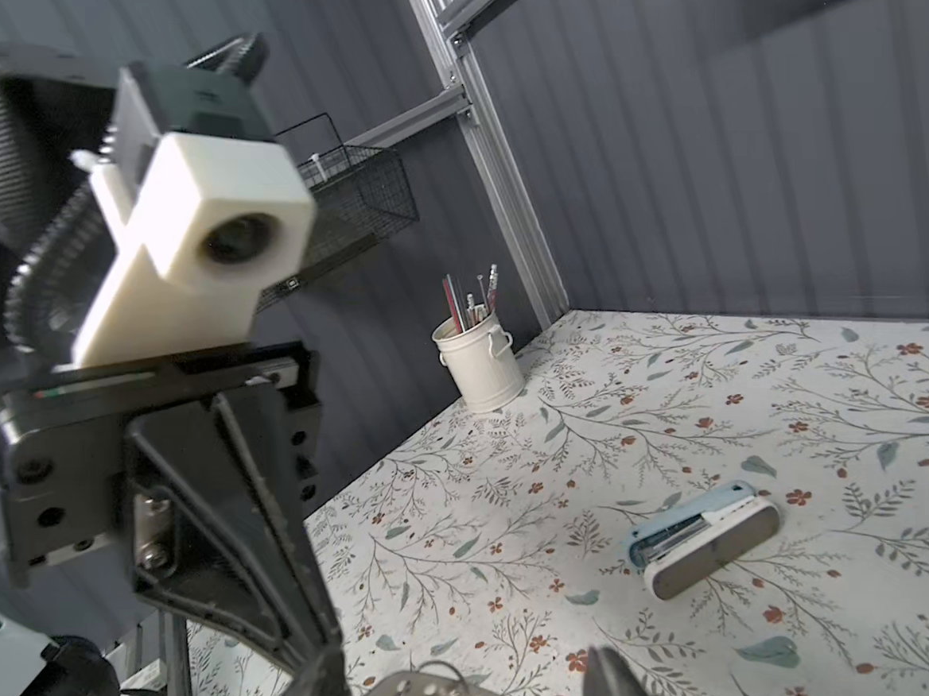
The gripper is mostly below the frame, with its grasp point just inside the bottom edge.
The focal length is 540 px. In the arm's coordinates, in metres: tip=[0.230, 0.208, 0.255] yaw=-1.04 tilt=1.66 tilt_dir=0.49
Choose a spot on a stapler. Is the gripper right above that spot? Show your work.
Stapler: at (712, 528)
Going straight down, the gripper lands: below the picture
Error right in the picture ≈ 0.101 m
Error up in the picture ≈ 0.242 m
Picture right, in the arm's axes = (cos(yaw), sin(yaw)) = (cos(-1.04), sin(-1.04)) = (0.506, -0.862)
Picture up, in the arm's axes = (-sin(yaw), cos(yaw)) = (0.862, 0.506)
Move = error right × picture right + error up × picture up = 0.101 × (0.506, -0.862) + 0.242 × (0.862, 0.506) = (0.260, 0.035) m
Target = tip + move = (0.230, 0.208) + (0.260, 0.035) = (0.490, 0.243) m
Length of the move = √(0.260² + 0.035²) = 0.262 m
Lined up (within 0.02 m)? 0.262 ≥ 0.02, so no
